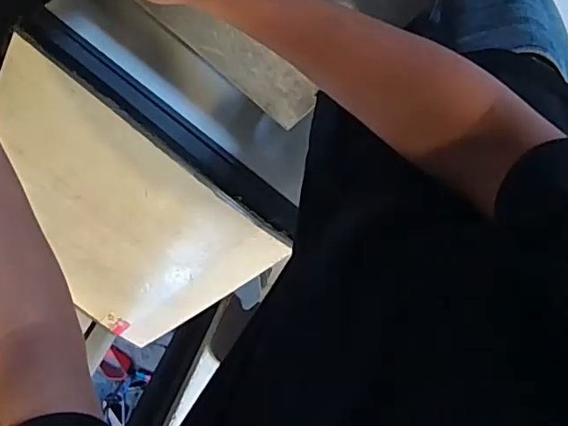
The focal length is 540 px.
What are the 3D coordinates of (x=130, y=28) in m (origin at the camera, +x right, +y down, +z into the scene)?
(-0.220, -0.266, 0.726)

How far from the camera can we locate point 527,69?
0.432m

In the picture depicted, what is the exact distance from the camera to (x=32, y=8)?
2.117 feet

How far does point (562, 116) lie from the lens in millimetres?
412

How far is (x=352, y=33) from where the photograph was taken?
348 mm

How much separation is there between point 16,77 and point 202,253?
38.5cm

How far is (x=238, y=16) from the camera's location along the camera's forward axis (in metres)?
0.375

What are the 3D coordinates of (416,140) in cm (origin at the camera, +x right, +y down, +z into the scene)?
(8.5, -4.5, 33.7)

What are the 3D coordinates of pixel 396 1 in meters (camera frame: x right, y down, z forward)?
(0.129, -0.229, 0.553)

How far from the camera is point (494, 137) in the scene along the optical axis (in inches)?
11.51

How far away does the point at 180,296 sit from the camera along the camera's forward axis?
919 mm

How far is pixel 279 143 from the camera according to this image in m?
0.800

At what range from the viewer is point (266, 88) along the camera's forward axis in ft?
2.224
